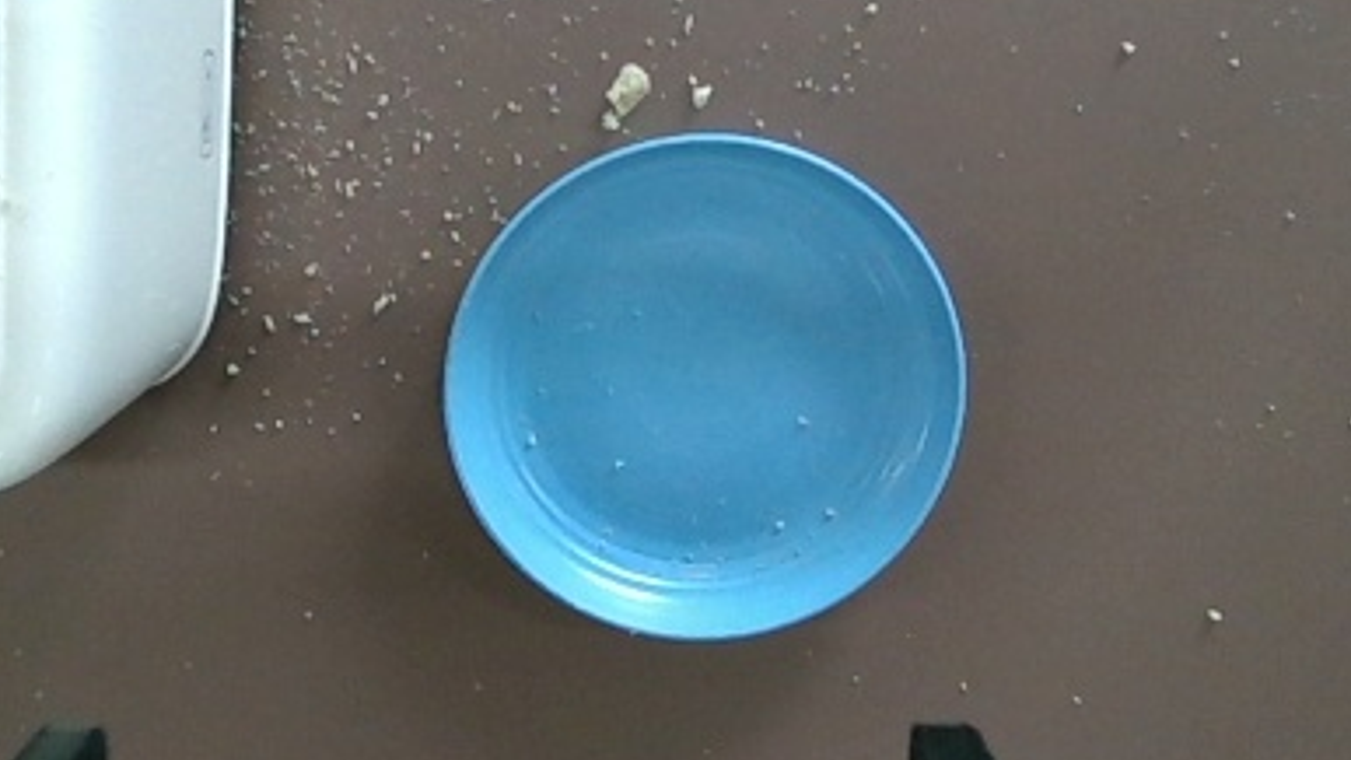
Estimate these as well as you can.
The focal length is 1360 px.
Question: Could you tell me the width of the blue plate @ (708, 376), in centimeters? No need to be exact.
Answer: About 20 cm.

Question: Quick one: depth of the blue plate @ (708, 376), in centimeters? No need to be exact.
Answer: I'd estimate 53 cm.

